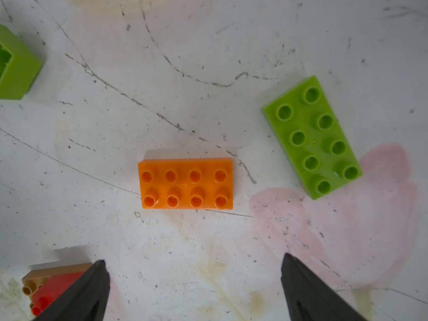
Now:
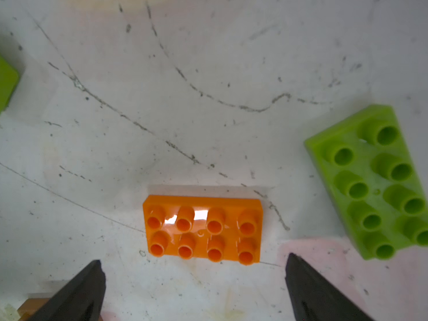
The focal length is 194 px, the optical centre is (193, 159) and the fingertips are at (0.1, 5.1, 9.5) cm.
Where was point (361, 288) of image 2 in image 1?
[317, 231]
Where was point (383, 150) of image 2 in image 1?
[313, 108]
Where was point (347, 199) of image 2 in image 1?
[293, 148]
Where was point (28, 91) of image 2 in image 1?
[47, 77]
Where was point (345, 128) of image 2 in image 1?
[286, 94]
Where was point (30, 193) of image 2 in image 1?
[42, 165]
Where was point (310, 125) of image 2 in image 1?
[264, 95]
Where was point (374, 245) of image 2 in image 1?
[316, 182]
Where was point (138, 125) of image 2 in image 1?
[135, 101]
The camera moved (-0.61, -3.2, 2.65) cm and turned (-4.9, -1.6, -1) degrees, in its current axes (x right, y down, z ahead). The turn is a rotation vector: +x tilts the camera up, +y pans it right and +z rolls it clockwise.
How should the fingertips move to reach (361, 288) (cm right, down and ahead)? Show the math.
In image 1: (317, 231)
Lens distortion: small
With the camera's turn undone = (317, 231) rotated by (4.9, 1.6, 1) degrees = (320, 216)
Disparity in y = 216 - 288 = -72 px
Pixels from centre = 216 - 159 = 57 px
Depth = (focal length * move down - pixels from centre * move ahead) / disparity = (194 * (-3.2) - 57 * 2.65) / (-72) = (-620.8 - 151.05) / (-72) = -771.85 / (-72) = 10.7 cm
Right of the camera: about 9.2 cm
Down from the camera: about 6.7 cm
From the fingertips = (right, down, depth) - fingertips = (9.2, 6.7, 10.7) - (0.1, 5.1, 9.5) = (9.1, 1.6, 1.2) cm
Would closing now pinch that exact spot? no
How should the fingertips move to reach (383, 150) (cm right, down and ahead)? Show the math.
In image 1: (313, 108)
Lens distortion: small
With the camera's turn undone = (313, 108) rotated by (4.9, 1.6, 1) degrees = (325, 91)
Disparity in y = 91 - 150 = -59 px
Pixels from centre = 91 - 159 = -68 px
Depth = (focal length * move down - pixels from centre * move ahead) / disparity = (194 * (-3.2) - (-68) * 2.65) / (-59) = (-620.8 - (-180.2)) / (-59) = -440.6 / (-59) = 7.5 cm
Right of the camera = (x - centre x) * depth / focal length = (383 - 193) * 7.5 / 194 = 7.3 cm
Down from the camera = (y - centre y) * depth / focal length = (150 - 159) * 7.5 / 194 = -0.3 cm
From the fingertips = (right, down, depth) - fingertips = (7.3, -0.3, 7.5) - (0.1, 5.1, 9.5) = (7.2, -5.4, -2.0) cm
Would closing now pinch that exact spot? no
